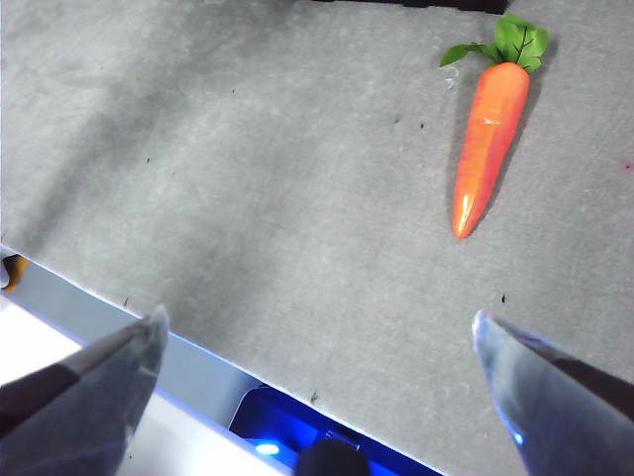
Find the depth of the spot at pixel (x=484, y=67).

Approximately 39.1 cm

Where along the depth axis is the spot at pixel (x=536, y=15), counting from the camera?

Approximately 39.0 cm

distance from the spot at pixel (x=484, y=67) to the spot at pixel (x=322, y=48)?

Approximately 16.5 cm

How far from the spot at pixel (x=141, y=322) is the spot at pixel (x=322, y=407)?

Approximately 25.8 cm

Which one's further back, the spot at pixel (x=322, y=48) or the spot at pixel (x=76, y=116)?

The spot at pixel (x=76, y=116)

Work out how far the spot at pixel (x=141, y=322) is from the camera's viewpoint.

Approximately 11.8 cm

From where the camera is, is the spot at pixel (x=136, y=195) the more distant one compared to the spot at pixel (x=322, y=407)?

Yes

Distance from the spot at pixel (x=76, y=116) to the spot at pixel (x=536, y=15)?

Approximately 52.3 cm

